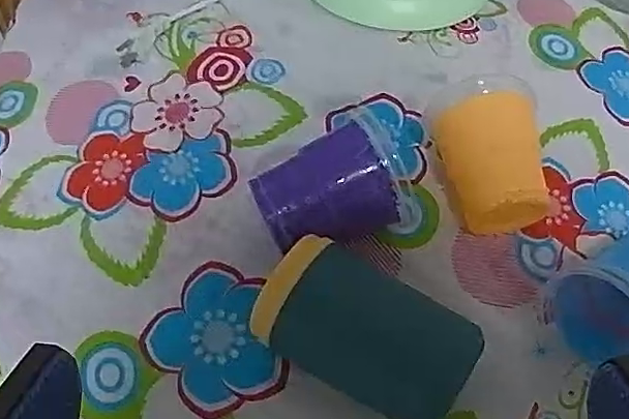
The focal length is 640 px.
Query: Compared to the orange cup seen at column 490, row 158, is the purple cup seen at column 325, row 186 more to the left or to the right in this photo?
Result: Left
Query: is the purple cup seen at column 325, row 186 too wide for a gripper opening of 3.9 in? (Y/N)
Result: N
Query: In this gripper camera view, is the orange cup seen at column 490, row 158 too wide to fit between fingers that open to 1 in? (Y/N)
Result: Y
